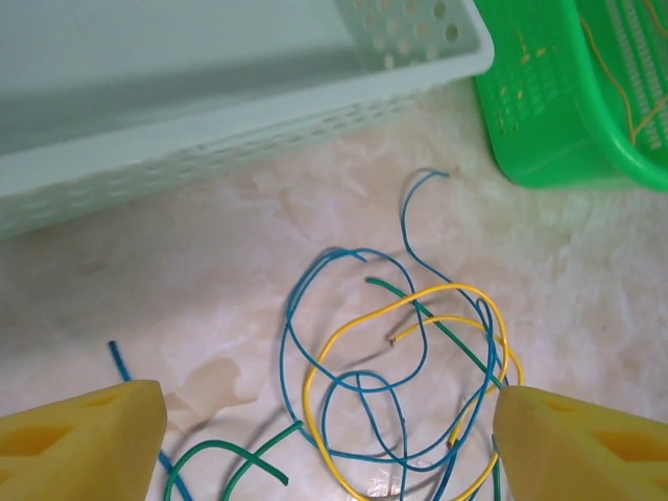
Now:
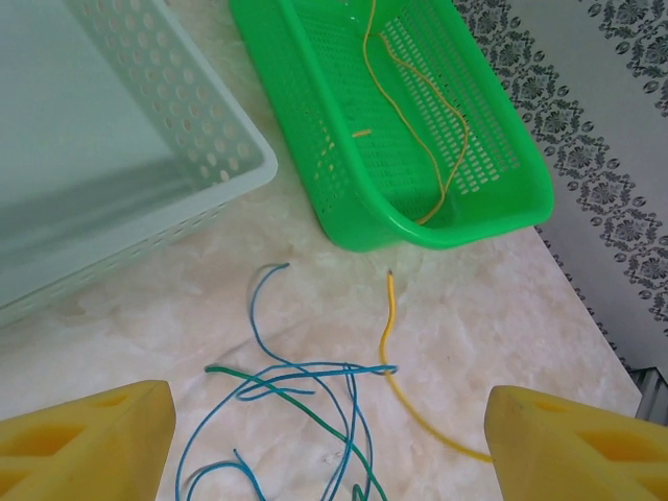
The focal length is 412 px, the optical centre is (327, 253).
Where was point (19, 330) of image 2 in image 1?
[198, 191]
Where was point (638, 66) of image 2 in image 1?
out of view
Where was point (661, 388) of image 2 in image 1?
out of view
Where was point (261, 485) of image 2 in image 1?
[402, 405]
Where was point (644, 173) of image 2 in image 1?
out of view
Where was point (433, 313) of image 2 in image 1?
[595, 275]
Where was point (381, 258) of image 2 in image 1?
[547, 201]
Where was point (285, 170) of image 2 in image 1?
[461, 83]
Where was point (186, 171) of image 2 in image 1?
[365, 62]
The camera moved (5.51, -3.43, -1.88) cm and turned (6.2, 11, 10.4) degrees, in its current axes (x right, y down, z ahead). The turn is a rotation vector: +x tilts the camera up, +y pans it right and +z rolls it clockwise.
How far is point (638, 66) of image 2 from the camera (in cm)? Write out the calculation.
Match in image 1: out of view, so can't triangulate
Estimated depth ~ 49.4 cm
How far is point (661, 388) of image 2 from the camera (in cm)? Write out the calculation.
Match in image 1: out of view, so can't triangulate
Estimated depth ~ 56.6 cm
